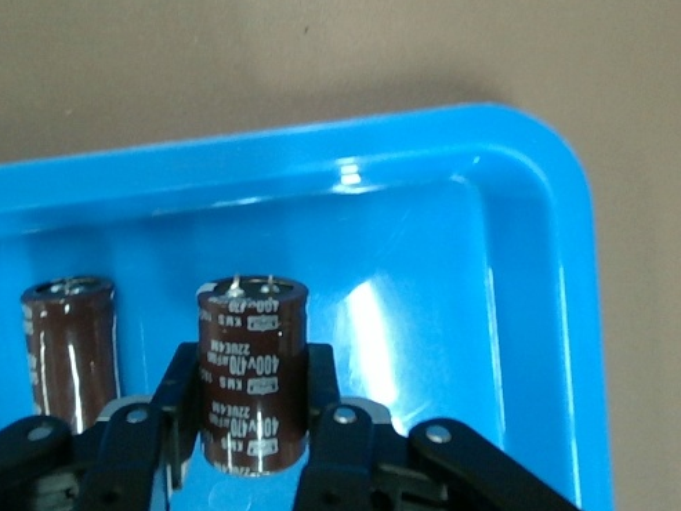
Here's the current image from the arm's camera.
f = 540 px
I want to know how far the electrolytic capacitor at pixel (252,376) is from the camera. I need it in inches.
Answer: around 5.2 in
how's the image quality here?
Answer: A bit soft and grainy, with glare spots
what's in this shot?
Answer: A black gripper is around a brown 400V capacitor in a blue plastic tray, with a second brown cylindrical part to its left.
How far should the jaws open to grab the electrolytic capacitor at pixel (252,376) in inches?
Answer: around 1.1 in
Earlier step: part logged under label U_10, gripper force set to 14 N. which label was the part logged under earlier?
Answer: The part was logged under U_10.
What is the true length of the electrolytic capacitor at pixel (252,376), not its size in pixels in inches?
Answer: around 2.0 in
